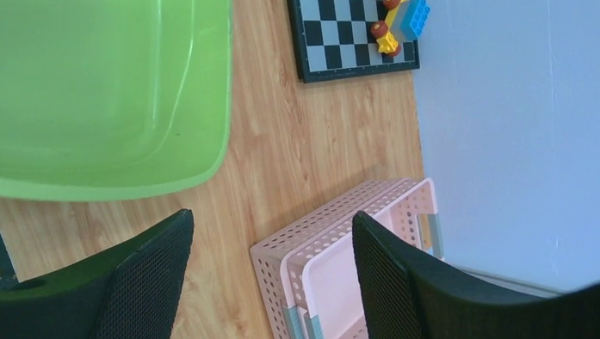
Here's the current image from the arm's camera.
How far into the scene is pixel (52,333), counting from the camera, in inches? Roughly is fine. 2
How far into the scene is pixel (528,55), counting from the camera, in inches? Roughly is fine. 24
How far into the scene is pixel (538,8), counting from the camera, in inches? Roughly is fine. 23
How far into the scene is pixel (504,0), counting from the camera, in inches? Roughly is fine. 24
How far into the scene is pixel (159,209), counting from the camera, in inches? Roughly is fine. 16
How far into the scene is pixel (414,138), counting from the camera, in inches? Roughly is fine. 30
